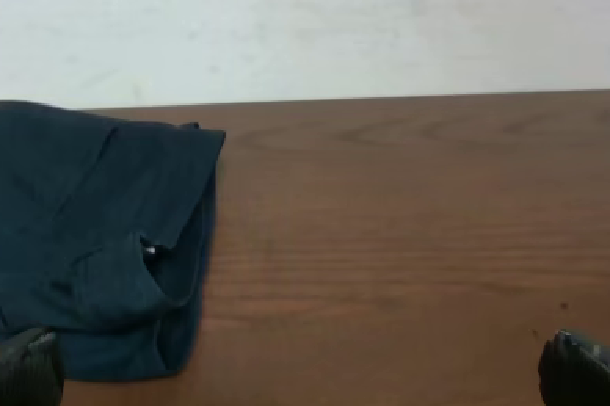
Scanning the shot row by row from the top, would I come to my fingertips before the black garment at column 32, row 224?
No.

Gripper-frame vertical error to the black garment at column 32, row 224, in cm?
Down by 10.3 cm.

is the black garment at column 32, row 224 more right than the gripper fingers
No.

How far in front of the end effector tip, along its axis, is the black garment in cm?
21.5 cm.

